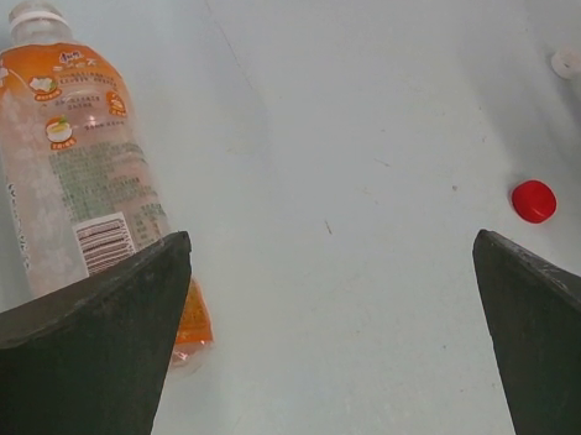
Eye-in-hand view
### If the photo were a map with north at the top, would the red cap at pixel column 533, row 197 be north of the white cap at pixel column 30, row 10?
no

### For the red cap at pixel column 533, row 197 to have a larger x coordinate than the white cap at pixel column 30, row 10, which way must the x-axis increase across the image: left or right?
right

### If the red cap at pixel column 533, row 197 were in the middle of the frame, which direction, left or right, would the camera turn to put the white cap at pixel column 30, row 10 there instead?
left

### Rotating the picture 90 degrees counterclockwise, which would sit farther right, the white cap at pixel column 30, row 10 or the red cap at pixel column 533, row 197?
the red cap

